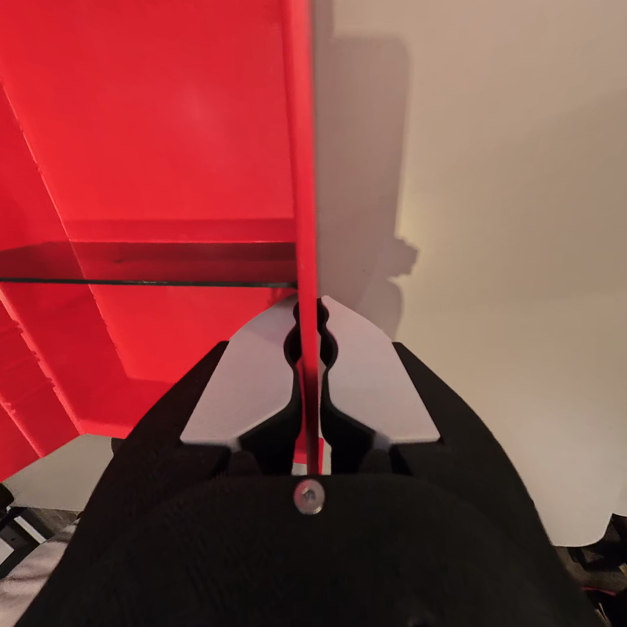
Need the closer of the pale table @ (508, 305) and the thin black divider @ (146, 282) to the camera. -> Looks like the thin black divider.
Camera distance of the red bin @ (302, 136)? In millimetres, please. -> Maybe 70mm.
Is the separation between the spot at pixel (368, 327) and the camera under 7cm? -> No
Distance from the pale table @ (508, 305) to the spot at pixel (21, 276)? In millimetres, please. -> It comes to 277mm.
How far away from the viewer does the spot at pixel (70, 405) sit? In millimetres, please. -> The camera is 201mm from the spot at pixel (70, 405).
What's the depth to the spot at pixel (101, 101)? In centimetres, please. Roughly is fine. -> The camera is 15cm from the spot at pixel (101, 101).
